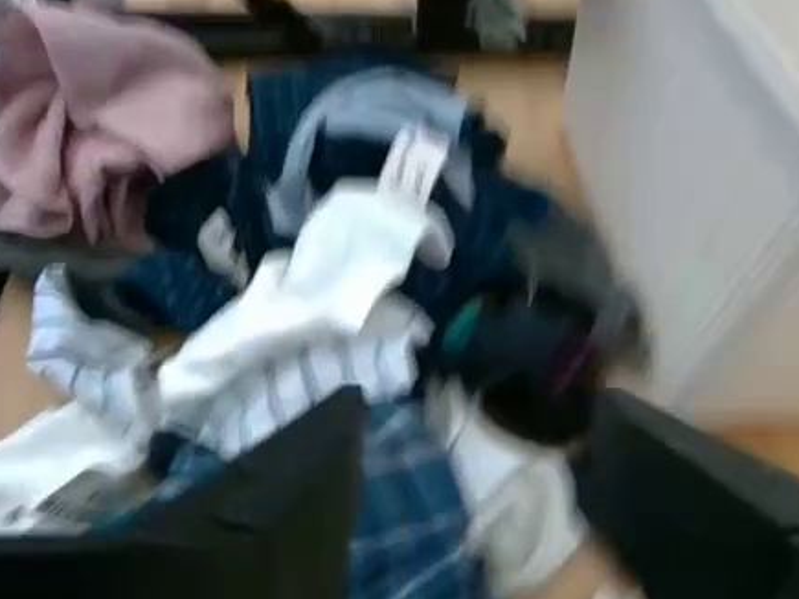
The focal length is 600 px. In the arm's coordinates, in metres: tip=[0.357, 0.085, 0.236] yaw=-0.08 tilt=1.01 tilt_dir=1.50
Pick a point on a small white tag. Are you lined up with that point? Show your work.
Small white tag: pixel (419, 149)
Where the gripper would land, going straight down: (467, 583)
Error right in the image ≈ -0.022 m
Error up in the image ≈ 0.271 m
Image right, in the arm's axes = (cos(yaw), sin(yaw)) = (cos(-0.08), sin(-0.08)) = (0.997, -0.080)
Image up, in the arm's axes = (-sin(yaw), cos(yaw)) = (0.080, 0.997)
Move = error right × image right + error up × image up = -0.022 × (0.997, -0.080) + 0.271 × (0.080, 0.997) = (0.000, 0.272) m
New position = tip + move = (0.357, 0.085) + (0.000, 0.272) = (0.357, 0.357) m
Distance to move = √(0.000² + 0.272²) = 0.272 m
Lined up (within 0.02 m)? 0.272 ≥ 0.02, so no
